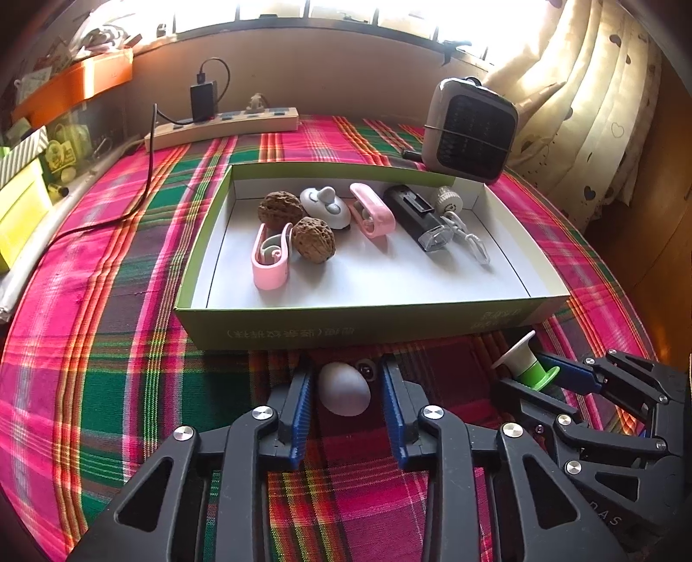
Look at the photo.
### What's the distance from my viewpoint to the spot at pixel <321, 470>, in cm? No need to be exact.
10

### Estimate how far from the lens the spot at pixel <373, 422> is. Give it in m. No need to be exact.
0.12

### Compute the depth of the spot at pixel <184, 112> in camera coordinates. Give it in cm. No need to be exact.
38

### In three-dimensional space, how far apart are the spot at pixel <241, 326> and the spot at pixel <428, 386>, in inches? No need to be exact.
4

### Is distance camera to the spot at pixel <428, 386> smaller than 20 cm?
Yes

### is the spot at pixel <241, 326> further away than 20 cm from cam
No

